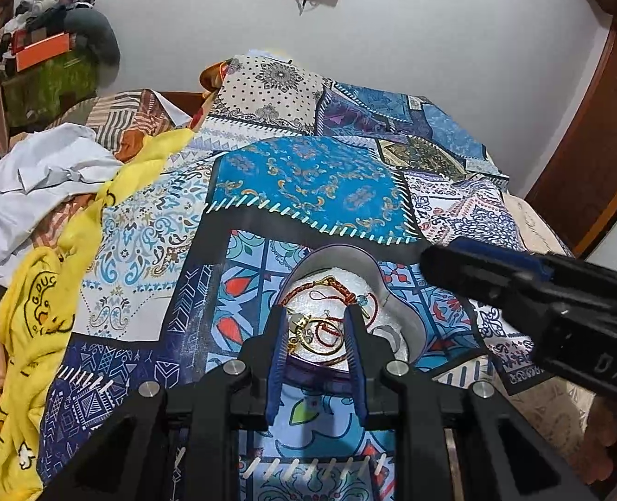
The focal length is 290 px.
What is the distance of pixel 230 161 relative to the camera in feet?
0.90

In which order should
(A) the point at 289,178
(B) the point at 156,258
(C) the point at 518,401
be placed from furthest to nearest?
(A) the point at 289,178, (B) the point at 156,258, (C) the point at 518,401

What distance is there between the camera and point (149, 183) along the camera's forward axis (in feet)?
1.09

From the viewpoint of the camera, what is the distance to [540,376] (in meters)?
0.14

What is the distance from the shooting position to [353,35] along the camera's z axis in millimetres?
1120

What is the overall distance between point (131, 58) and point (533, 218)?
1802mm

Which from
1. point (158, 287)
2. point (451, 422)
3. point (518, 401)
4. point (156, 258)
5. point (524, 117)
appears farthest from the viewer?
point (524, 117)

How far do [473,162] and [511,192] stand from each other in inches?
69.87

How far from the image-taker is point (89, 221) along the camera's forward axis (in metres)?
0.36

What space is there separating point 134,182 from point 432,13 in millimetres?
1576

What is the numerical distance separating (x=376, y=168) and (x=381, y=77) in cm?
127.6

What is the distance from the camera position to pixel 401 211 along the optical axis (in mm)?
311

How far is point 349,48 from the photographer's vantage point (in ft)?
3.85

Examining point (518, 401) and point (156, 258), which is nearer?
point (518, 401)

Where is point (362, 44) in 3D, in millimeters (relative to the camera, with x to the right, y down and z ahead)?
(269, -1046, 1155)

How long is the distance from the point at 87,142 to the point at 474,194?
2.920 feet

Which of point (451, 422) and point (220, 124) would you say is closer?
point (451, 422)

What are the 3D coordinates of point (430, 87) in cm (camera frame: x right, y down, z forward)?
(69.3, -92.6, 132.3)

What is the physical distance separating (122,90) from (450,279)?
180.5 centimetres

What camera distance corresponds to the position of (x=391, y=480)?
11.5 cm

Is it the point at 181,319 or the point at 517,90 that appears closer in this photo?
the point at 181,319

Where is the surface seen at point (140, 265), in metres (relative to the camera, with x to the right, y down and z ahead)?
(-0.146, 0.014, 0.217)

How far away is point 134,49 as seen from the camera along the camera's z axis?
3.322 feet
